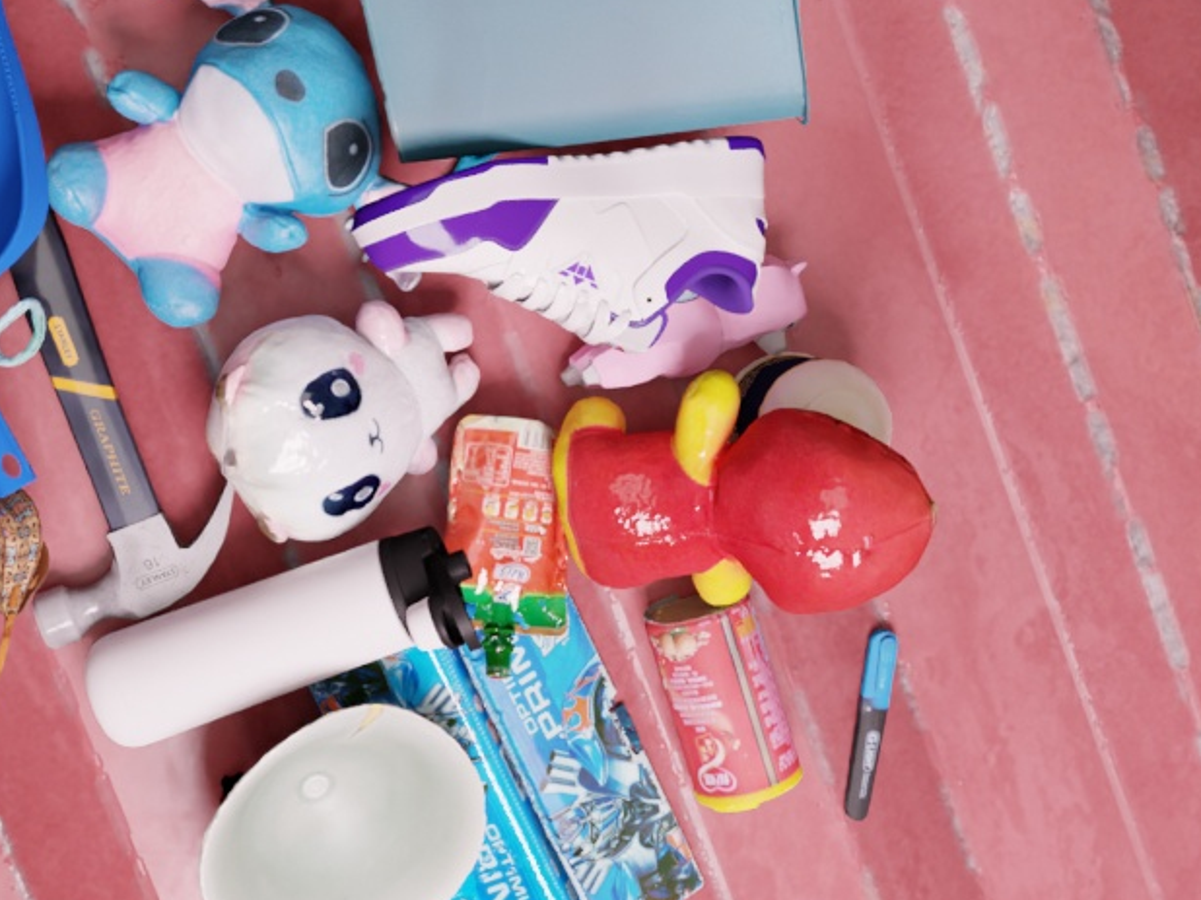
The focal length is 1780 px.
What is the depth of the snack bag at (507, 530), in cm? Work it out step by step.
Opposite edges: (478, 415), (509, 674)
Real span parallel to the image plane ≈ 15.6 cm
Span in the image = √((509 - 478)² + (674 - 415)²) = 261 px
Distance from the camera = focal length · real span / span in the image = 1780 · 15.6 / 261 = 106.4 cm
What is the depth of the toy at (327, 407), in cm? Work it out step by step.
Opposite edges: (213, 392), (475, 390)
Real span parallel to the image plane ≈ 15.4 cm
Span in the image = √((475 - 213)² + (392 - 390)²) = 262 px
Distance from the camera = focal length · real span / span in the image = 1780 · 15.4 / 262 = 104.6 cm
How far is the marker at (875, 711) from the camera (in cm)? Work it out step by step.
Opposite edges: (885, 625), (858, 821)
Real span parallel to the image plane ≈ 12.5 cm
Span in the image = √((885 - 858)² + (821 - 625)²) = 198 px
Distance from the camera = focal length · real span / span in the image = 1780 · 12.5 / 198 = 112.4 cm
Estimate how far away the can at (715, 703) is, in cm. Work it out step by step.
Opposite edges: (693, 595), (756, 807)
Real span parallel to the image plane ≈ 13.5 cm
Span in the image = √((756 - 693)² + (807 - 595)²) = 221 px
Distance from the camera = focal length · real span / span in the image = 1780 · 13.5 / 221 = 108.7 cm
